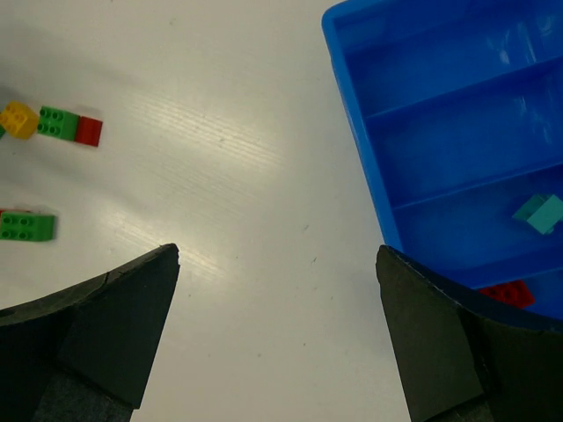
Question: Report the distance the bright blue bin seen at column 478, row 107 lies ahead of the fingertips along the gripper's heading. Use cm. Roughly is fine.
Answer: Close to 21 cm.

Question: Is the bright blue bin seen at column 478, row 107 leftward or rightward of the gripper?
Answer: Right, judging by the image.

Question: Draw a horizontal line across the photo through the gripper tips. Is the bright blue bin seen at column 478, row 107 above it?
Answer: Yes.

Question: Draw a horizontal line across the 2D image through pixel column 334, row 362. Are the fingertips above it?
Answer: Yes.

